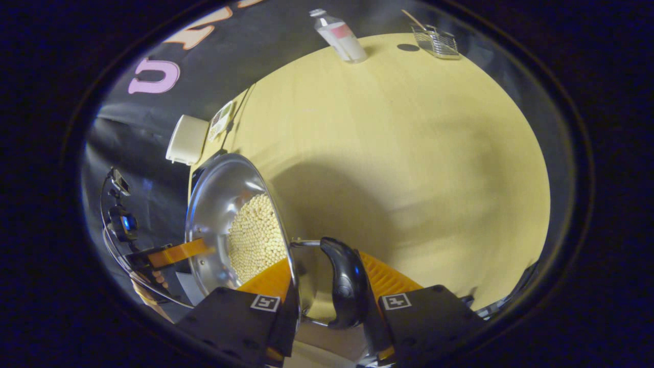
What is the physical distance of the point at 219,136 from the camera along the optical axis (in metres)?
0.48

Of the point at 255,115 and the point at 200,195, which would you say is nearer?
the point at 200,195

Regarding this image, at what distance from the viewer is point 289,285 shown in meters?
0.08

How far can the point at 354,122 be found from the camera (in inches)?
9.59

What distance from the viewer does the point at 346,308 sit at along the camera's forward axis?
2.84 inches

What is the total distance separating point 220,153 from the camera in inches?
13.64

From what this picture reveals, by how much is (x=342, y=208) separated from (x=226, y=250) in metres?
0.24

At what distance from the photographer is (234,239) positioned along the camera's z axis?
0.793 ft

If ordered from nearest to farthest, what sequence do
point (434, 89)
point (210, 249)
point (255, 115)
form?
point (434, 89)
point (210, 249)
point (255, 115)

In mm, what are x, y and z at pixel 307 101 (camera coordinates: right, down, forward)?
(-42, -209, 300)

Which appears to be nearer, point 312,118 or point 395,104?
point 395,104

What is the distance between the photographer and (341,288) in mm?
84

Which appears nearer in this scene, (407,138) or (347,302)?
(347,302)

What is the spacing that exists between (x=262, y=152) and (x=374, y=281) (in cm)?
34.9

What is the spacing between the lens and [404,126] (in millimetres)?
205

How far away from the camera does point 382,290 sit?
75 mm

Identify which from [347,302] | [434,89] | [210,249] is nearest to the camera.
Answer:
[347,302]

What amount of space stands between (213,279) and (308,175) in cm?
29.4

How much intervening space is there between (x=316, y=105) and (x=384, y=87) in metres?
0.14

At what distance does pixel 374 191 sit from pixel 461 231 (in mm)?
139

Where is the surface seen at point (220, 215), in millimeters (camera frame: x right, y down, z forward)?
(-191, 56, 243)

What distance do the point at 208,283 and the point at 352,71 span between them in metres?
0.56

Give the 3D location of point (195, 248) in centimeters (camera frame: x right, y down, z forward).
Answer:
(-24.7, 12.7, 21.2)
